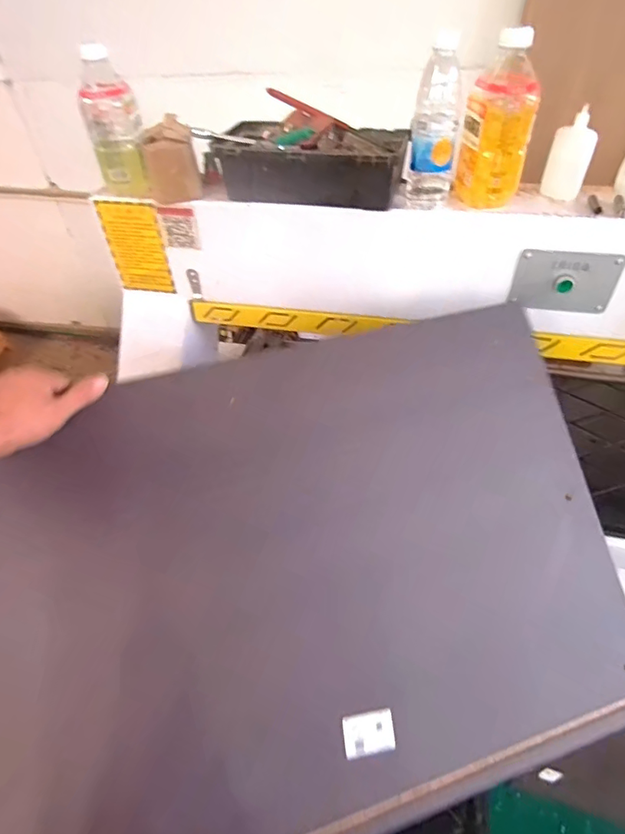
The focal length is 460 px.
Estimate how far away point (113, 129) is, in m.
0.73
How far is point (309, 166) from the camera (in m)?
0.73
